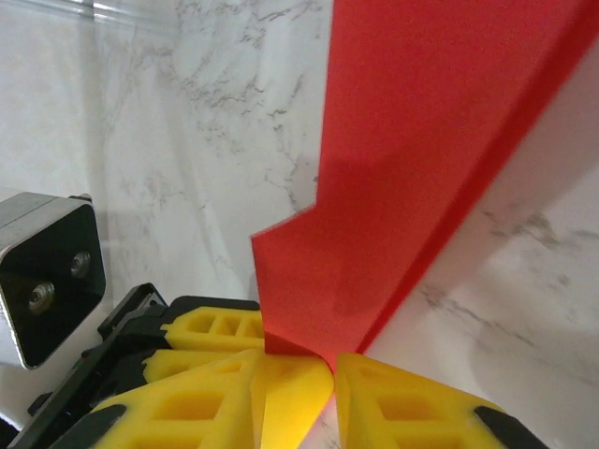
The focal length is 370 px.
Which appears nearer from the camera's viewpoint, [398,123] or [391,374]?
[391,374]

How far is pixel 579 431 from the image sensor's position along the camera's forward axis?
78 mm

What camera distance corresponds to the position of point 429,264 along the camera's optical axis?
0.347 ft

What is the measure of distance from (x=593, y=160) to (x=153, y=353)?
0.142 meters

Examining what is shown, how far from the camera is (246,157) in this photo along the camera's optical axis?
19.3cm

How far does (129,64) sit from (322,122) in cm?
35.8

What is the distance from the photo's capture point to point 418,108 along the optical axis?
0.101 meters

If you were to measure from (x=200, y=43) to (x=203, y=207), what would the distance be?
0.105m

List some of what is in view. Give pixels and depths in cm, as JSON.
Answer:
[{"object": "paper", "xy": [412, 168], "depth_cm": 10.5}]

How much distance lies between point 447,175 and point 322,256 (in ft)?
0.151

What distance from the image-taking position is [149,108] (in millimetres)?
347

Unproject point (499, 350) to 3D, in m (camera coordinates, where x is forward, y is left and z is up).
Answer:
(0.091, -0.050, -0.031)

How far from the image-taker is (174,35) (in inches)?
10.81

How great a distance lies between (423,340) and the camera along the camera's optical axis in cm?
10.9

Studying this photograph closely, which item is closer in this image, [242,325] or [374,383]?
[374,383]

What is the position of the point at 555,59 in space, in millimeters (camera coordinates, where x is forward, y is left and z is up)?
(76, -54, 35)

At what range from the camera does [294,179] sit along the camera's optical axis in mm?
158

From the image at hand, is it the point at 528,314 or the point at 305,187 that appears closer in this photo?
the point at 528,314
